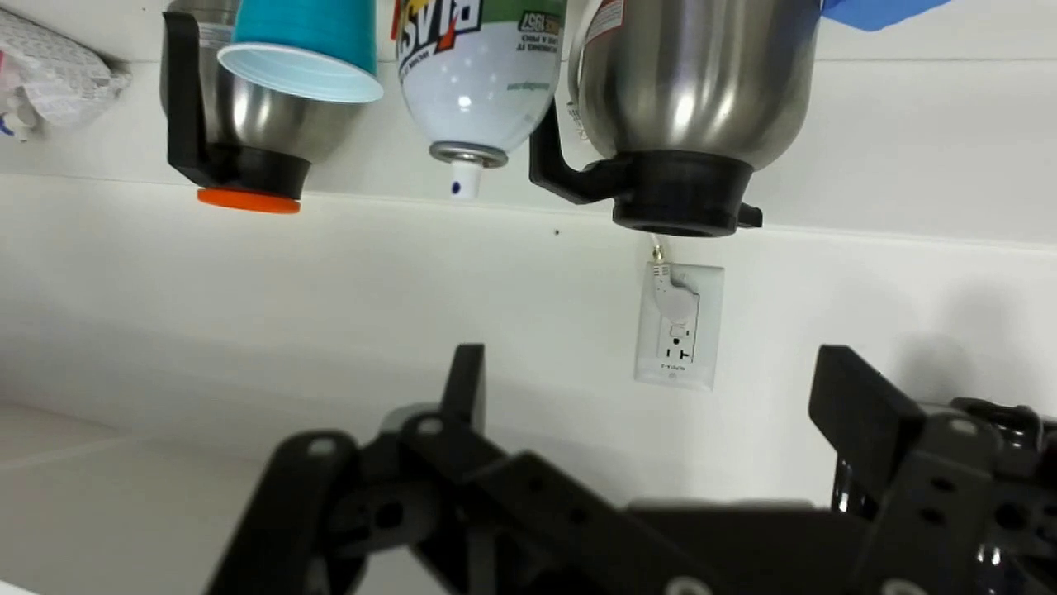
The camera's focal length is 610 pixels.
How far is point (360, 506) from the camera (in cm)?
11.1
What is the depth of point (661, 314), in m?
0.58
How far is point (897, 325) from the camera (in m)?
0.52
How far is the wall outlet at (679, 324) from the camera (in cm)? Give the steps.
Actual span ≈ 11.3 cm
Opposite edges: (674, 385), (685, 266)
Span in pixels = √((685 − 674)² + (385 − 266)²) = 120 px
Depth = focal length × actual span / span in pixels = 610 × 11.3 / 120 = 57.4 cm
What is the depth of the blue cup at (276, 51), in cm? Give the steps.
Actual span ≈ 8.5 cm
Opposite edges: (220, 51), (376, 51)
Span in pixels = 376 − 220 = 156 px
Depth = focal length × actual span / span in pixels = 610 × 8.5 / 156 = 33.2 cm
